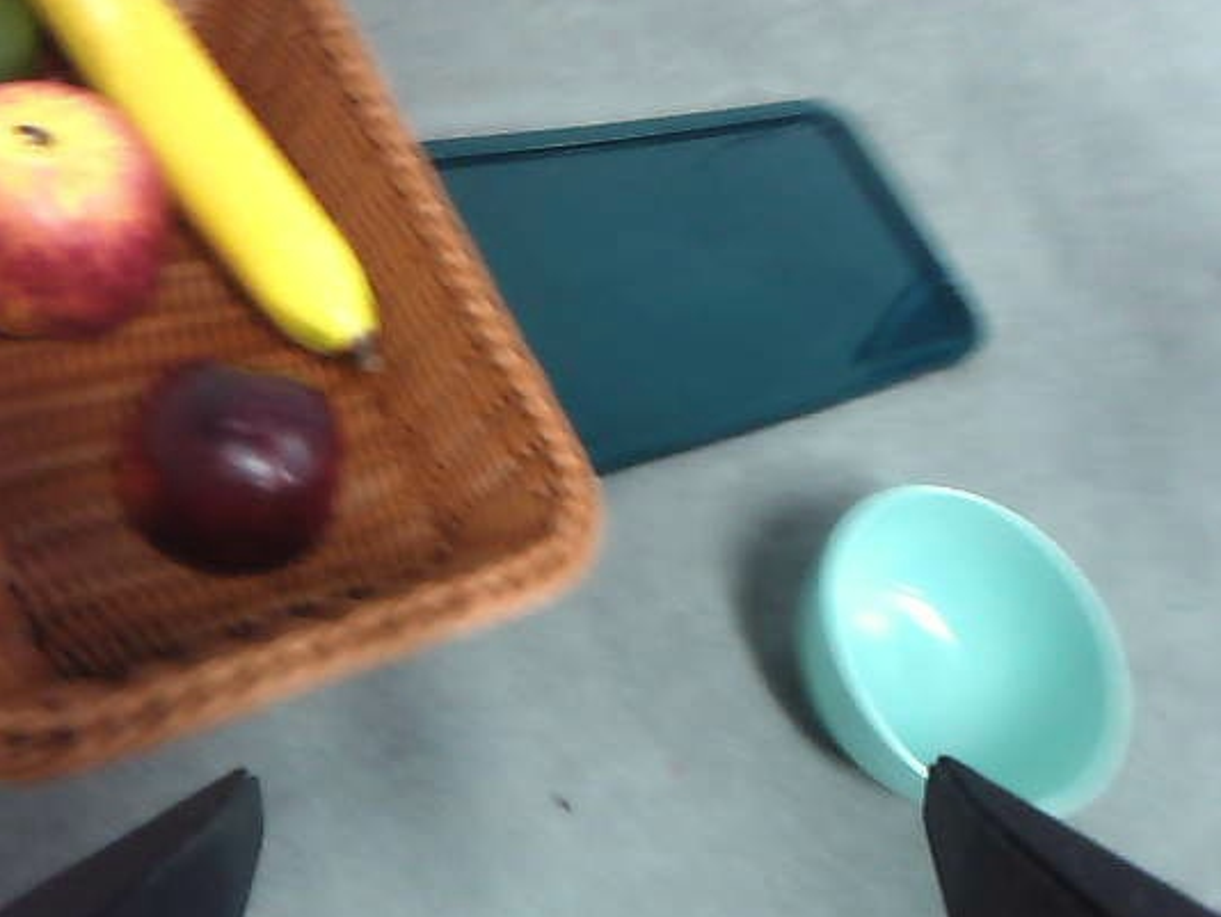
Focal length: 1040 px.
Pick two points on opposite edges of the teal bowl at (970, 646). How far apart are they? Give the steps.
Real size ~ 12.2 cm
Opposite edges: (794, 629), (1126, 666)
Size in the image = sqrt((1126 - 794)**2 + (666 - 629)**2) = 334 px
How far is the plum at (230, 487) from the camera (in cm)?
29.3
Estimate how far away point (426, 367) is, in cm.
35.7
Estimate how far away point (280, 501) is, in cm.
28.6
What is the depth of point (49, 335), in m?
0.33
